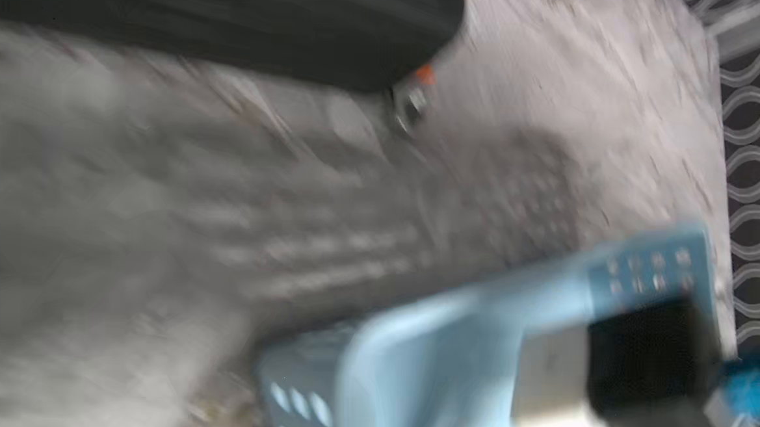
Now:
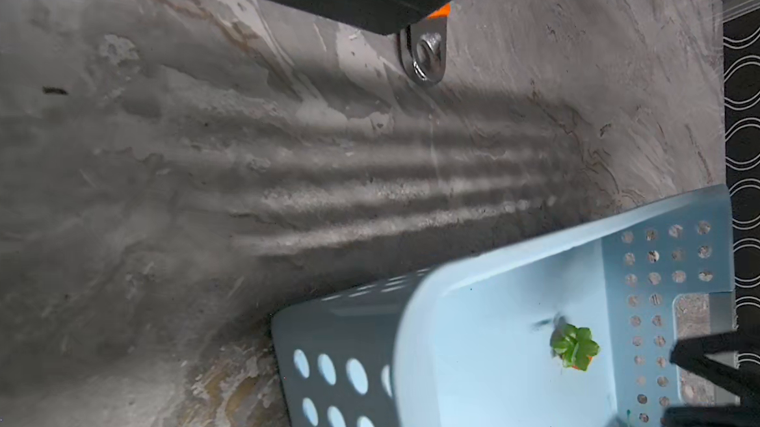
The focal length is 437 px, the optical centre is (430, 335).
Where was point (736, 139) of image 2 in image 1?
[737, 171]
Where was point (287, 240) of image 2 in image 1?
[282, 282]
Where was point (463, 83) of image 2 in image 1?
[448, 135]
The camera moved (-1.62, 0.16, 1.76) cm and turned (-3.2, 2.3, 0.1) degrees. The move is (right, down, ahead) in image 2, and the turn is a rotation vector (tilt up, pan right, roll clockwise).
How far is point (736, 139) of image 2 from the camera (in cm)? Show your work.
In image 1: (737, 171)
Lens distortion: small, but non-square pixels can throw off triangulation
Estimated depth ≈ 67.6 cm
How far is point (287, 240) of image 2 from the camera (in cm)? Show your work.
In image 1: (282, 282)
Lens distortion: small
Without the rotation = (282, 282) rotated by (3.2, -2.3, -0.1) degrees = (261, 256)
Disparity in x = 261 − 287 = -26 px
Pixels from centre = 261 − 430 = -169 px
Depth = (focal length × move right − pixels from centre × move ahead) / disparity = (437 × (-1.62) − (-169) × 1.76) / (-26) = (-707.94 − (-297.44)) / (-26) = -410.5 / (-26) = 15.8 cm
